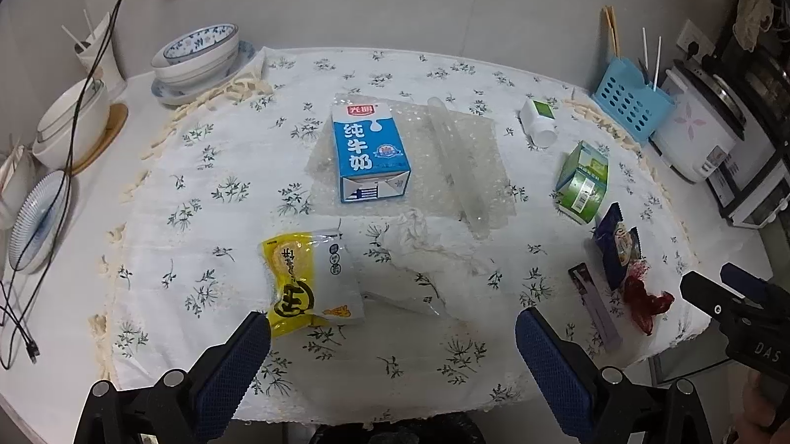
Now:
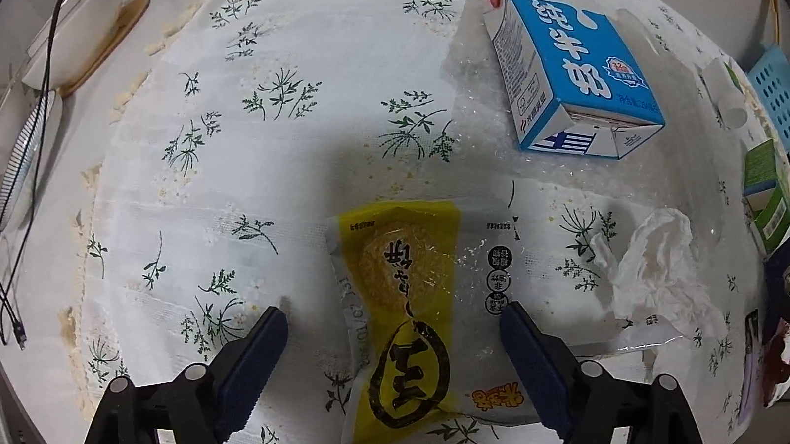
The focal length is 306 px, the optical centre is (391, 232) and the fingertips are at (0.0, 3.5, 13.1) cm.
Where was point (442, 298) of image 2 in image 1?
[308, 268]
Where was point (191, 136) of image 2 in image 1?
[184, 211]
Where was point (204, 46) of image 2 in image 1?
[182, 159]
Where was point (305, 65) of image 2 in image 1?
[241, 174]
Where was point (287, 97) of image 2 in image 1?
[233, 191]
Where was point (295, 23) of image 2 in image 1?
[234, 149]
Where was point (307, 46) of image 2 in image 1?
[241, 164]
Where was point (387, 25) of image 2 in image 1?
[281, 148]
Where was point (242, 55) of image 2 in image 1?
[206, 166]
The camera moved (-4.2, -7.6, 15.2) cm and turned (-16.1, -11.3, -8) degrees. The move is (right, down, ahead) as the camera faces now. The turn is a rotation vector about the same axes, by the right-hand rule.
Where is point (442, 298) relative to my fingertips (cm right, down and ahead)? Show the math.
Match in image 1: (308, 268)
Lens distortion: small
Without the rotation = (308, 268) rotated by (16.1, 11.3, 8) degrees = (372, 174)
Disparity in y = 174 − 298 = -124 px
Pixels from centre = 174 − 232 = -58 px
Depth = (focal length × move down − pixels from centre × move ahead) / disparity = (306 × (-7.6) − (-58) × 15.2) / (-124) = (-2325.6 − (-881.6)) / (-124) = -1444 / (-124) = 11.6 cm
Right of the camera = (x − centre x) × depth / focal length = (442 − 391) × 11.6 / 306 = 1.9 cm
Down from the camera = (y − centre y) × depth / focal length = (298 − 232) × 11.6 / 306 = 2.5 cm
From the fingertips = (right, down, depth) − fingertips = (1.9, 2.5, 11.6) − (0.0, 3.5, 13.1) = (1.9, -1.0, -1.5) cm
Is that point where the fingertips would close? maybe
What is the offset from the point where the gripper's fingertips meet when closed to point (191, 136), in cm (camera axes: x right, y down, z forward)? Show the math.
Match in image 1: (184, 211)
Lens distortion: too large to triangulate
Estimated depth ≈ 14.5 cm
Right of the camera ≈ -11.8 cm
Down from the camera ≈ -5.7 cm
From the fingertips = (right, down, depth) − fingertips = (-11.8, -5.7, 14.5) − (0.0, 3.5, 13.1) = (-11.8, -9.2, 1.4) cm
Is that point where the fingertips would close? no
